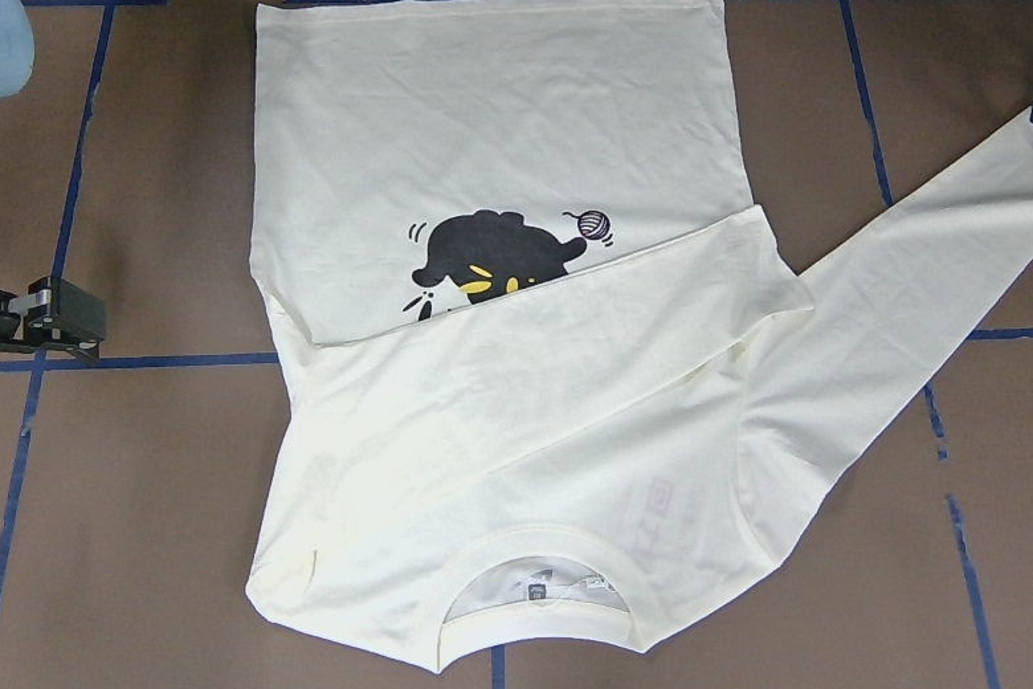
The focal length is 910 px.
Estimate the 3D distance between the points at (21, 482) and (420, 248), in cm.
38.9
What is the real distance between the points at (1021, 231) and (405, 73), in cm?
64.3
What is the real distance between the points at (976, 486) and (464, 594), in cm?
45.4
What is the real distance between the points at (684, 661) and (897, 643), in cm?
17.6
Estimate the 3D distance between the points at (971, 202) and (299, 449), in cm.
68.1
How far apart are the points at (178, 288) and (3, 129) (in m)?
0.260
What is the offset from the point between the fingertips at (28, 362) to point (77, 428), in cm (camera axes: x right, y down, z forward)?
-3.4, 7.6, 13.3
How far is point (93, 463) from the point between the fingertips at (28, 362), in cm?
16.5
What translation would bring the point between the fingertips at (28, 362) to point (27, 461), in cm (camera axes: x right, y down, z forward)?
-7.3, 10.2, 12.5
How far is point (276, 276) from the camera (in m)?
0.843
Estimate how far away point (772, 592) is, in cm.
75.5
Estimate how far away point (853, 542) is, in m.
0.778
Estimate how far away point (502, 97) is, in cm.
94.1
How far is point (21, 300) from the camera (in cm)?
56.7
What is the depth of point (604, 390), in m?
0.814
